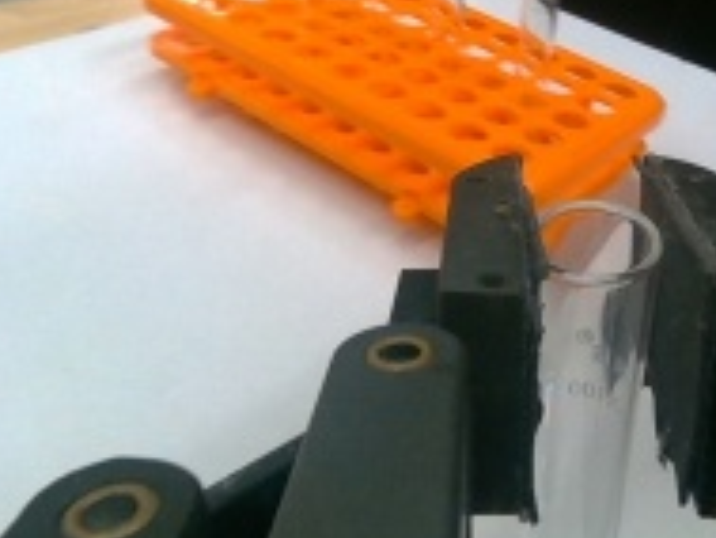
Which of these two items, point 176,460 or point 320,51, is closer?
point 176,460

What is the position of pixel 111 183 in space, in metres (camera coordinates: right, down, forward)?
(-0.104, -0.038, 0.377)

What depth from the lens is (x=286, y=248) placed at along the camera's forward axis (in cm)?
34.8

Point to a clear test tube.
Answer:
[589,388]

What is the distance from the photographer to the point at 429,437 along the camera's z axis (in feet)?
0.205

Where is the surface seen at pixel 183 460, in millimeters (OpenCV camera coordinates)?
(-51, 58, 268)

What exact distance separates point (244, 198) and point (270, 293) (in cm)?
6.4

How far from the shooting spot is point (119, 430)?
0.903ft

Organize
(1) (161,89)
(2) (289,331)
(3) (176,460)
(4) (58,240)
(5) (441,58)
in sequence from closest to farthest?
(3) (176,460) → (2) (289,331) → (4) (58,240) → (5) (441,58) → (1) (161,89)

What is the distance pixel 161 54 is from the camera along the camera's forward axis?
0.433 m

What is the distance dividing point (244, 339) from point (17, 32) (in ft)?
1.045

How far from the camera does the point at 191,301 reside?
0.321m

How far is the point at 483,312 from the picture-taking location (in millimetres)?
78

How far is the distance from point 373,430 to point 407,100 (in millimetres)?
299

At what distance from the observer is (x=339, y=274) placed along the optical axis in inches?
13.21

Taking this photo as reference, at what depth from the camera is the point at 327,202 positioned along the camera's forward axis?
37.2cm

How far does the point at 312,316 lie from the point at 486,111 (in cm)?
11.5

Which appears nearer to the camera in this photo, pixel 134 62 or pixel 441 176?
pixel 441 176
